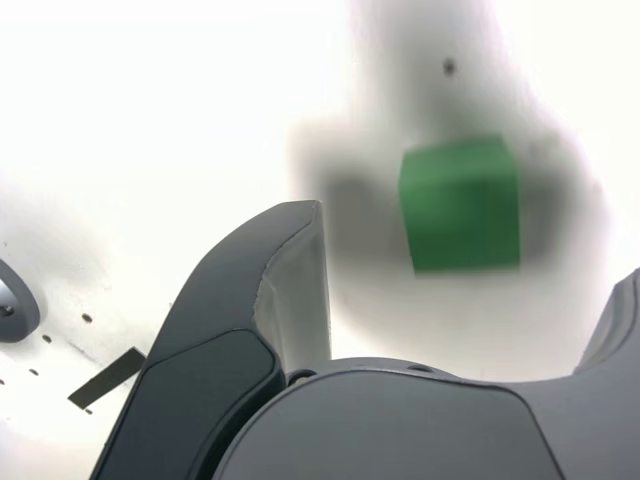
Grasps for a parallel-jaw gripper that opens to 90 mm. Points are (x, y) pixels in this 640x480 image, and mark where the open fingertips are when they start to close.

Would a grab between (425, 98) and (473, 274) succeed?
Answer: Yes

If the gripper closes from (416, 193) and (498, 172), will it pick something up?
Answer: No

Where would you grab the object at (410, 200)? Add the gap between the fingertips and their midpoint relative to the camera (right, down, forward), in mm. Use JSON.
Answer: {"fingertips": [[384, 205], [539, 186]], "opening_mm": 61, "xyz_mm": [58, -18, 162]}

